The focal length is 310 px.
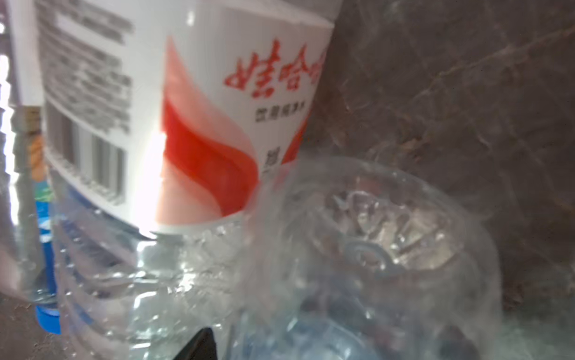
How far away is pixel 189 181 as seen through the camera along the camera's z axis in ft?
0.241

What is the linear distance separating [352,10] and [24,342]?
480 millimetres

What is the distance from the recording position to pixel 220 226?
84 millimetres

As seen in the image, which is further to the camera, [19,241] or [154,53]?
[19,241]

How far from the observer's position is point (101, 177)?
0.246 ft

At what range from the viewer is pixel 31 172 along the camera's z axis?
109 millimetres

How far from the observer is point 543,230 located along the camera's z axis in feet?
0.270

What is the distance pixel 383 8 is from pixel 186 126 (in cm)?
6.4

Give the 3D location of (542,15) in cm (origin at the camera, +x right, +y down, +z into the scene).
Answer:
(6.2, -3.8, 6.8)

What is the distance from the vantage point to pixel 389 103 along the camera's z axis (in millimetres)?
95

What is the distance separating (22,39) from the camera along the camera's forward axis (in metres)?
0.087

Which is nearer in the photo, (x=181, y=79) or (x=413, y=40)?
(x=181, y=79)

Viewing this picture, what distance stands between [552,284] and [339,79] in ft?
0.285

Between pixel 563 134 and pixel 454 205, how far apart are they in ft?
0.110

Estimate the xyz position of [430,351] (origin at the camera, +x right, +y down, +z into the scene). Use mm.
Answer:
(35, 38, 74)

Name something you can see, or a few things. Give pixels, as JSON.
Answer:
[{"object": "clear white-labelled bottle", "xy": [183, 86]}, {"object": "blue-labelled bottle", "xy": [366, 240]}]

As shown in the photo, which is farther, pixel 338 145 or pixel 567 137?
pixel 338 145

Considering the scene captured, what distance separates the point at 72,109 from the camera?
0.070 metres
